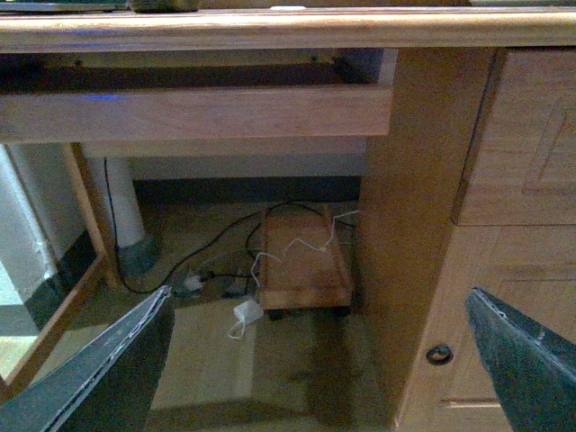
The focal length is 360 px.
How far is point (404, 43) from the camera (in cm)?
31.5
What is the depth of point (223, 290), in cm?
104.5
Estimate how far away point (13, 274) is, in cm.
86.7
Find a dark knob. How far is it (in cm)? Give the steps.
Location: (441, 355)
Edges: (429, 361), (451, 350)
Size in pixels = sqrt((451 - 429)^2 + (361 - 350)^2) = 25 px
Physical size ≈ 3.9 cm
Distance = focal length * physical size / size in pixels = 360 * 3.9 / 25 = 56.2 cm
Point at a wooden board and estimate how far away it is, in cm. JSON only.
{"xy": [327, 283], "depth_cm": 100.1}
